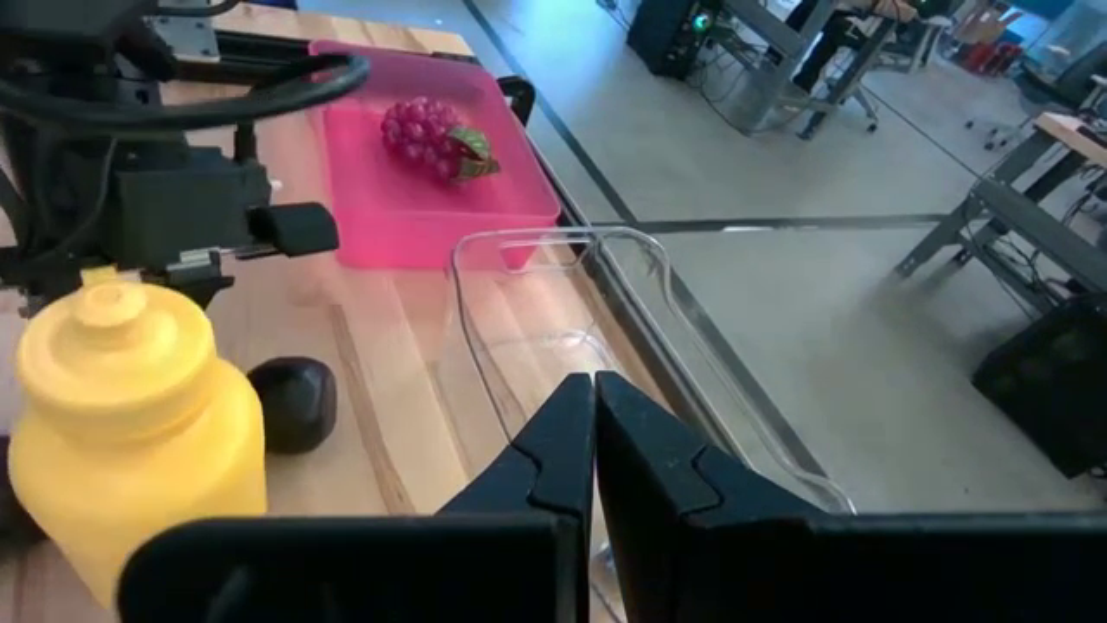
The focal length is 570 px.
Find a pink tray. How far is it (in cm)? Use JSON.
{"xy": [405, 217], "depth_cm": 41.7}
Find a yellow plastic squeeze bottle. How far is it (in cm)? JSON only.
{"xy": [135, 457], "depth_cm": 15.7}
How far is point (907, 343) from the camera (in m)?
2.285
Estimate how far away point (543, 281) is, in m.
0.514
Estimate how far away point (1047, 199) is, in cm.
252.2
